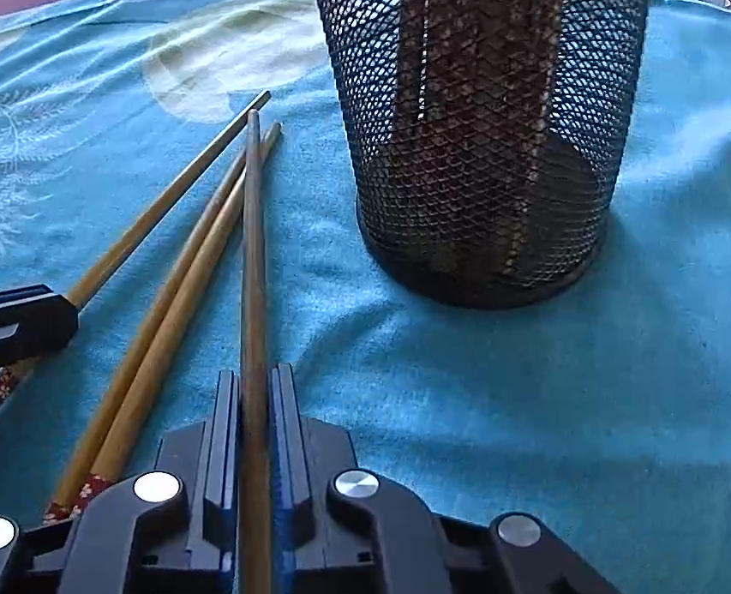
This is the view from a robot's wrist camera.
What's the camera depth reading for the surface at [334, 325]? Roughly 0.146 meters.
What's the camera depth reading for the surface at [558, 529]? Roughly 0.107 meters.
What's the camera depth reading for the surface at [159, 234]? Roughly 0.176 meters.
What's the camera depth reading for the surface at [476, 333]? Roughly 0.140 meters.
